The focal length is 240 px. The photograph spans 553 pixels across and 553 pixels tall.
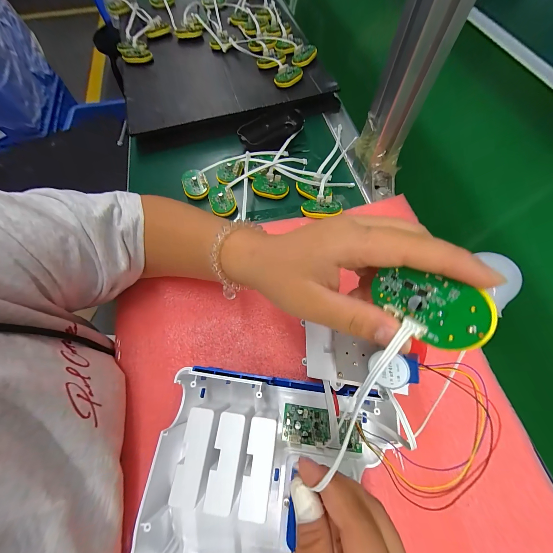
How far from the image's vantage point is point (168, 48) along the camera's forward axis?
0.492m

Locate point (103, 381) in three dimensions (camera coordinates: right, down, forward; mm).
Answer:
(-156, 95, 216)

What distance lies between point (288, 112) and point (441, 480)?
51.2 cm

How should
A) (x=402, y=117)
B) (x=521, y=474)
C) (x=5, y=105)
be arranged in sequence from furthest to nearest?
(x=5, y=105) → (x=402, y=117) → (x=521, y=474)

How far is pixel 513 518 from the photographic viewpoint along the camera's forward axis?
196mm

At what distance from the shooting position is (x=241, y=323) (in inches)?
10.74

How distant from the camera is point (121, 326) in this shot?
0.277 metres

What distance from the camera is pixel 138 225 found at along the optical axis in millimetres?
229

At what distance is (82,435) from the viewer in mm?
178

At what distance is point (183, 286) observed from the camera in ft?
0.965

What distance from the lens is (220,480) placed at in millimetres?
163

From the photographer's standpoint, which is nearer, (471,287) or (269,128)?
(471,287)

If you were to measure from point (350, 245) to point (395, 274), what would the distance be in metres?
0.032

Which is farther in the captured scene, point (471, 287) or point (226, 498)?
point (226, 498)

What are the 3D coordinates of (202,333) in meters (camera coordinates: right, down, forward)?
(-0.084, 0.064, 0.269)

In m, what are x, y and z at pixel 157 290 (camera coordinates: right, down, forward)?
(-0.147, 0.017, 0.293)

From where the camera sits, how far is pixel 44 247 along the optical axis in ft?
0.601

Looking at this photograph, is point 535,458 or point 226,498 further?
point 535,458

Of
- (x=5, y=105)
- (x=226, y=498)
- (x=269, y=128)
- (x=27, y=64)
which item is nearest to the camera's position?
(x=226, y=498)

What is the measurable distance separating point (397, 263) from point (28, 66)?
1.916 meters

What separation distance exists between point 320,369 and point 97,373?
0.199 m

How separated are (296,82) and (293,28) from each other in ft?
0.568

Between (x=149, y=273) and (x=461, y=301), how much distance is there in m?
0.282
